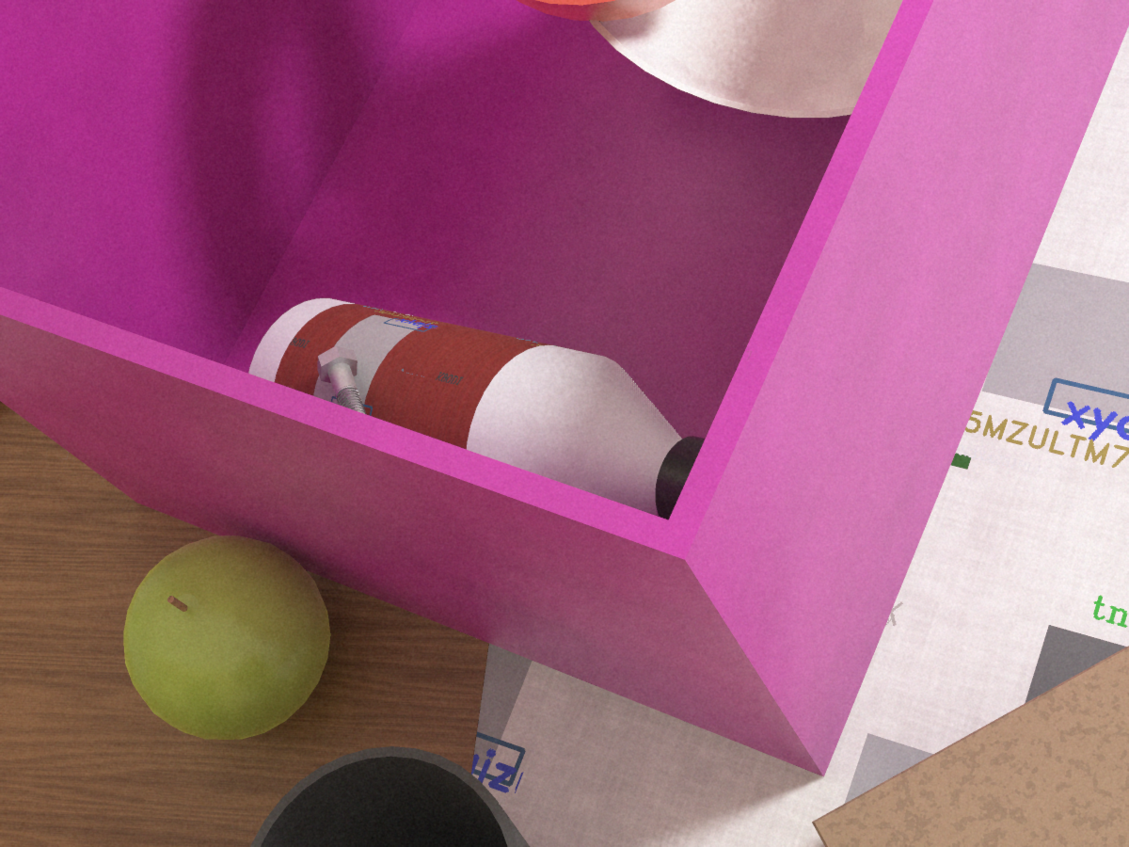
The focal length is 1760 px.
Input: What's the depth to point (x=196, y=114)?
Output: 0.663 m
Input: I want to know how far point (x=731, y=239) is from the camera.
Output: 0.684 m
Input: Is the bolt at pixel (x=341, y=375) in excess of 1 m from the lens? Answer yes or no.
Output: no
Input: between point (x=908, y=831) and point (x=379, y=15) which is further from camera
Output: point (x=379, y=15)
